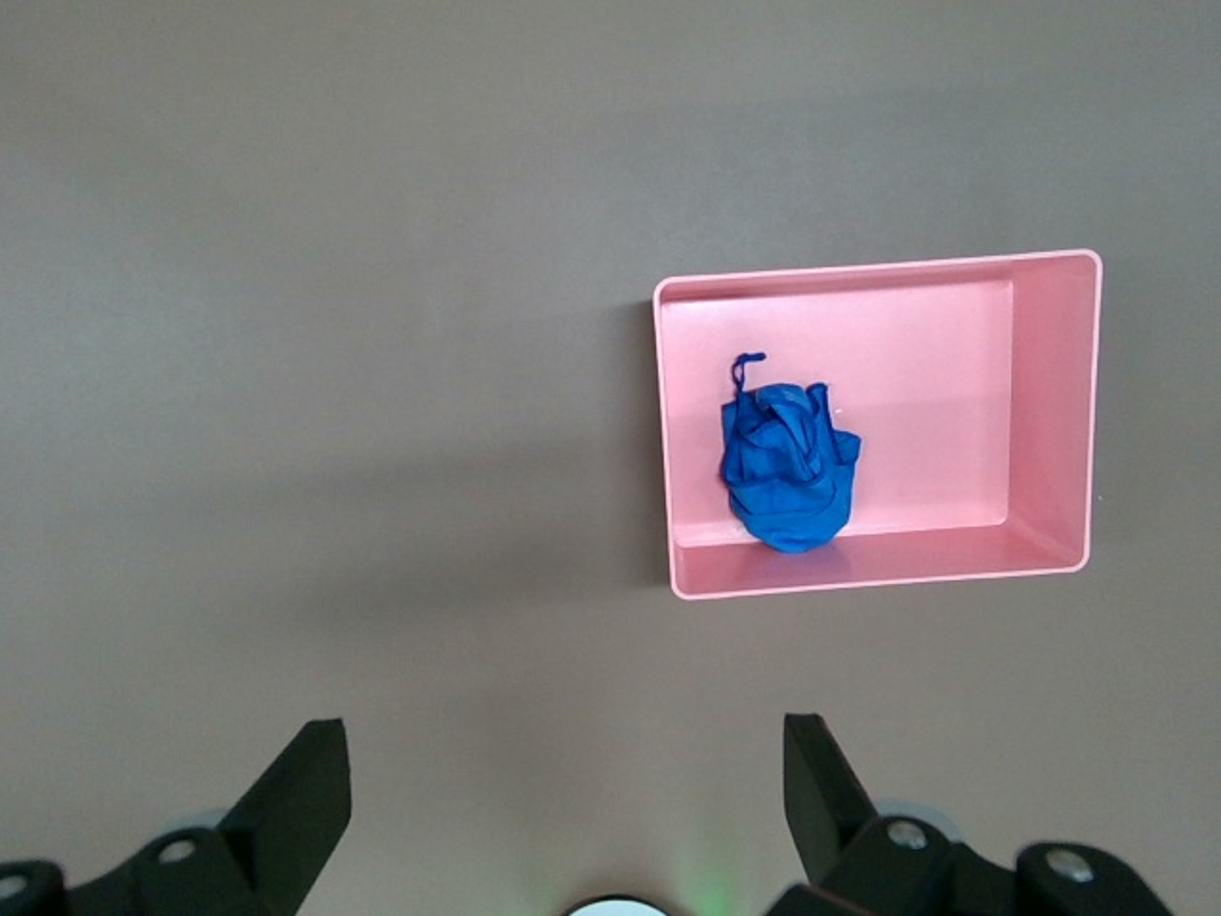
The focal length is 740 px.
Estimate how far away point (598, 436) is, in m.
0.638
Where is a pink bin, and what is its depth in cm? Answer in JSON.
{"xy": [960, 363], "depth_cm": 62.6}
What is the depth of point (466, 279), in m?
0.614
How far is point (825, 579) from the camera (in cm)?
57.9
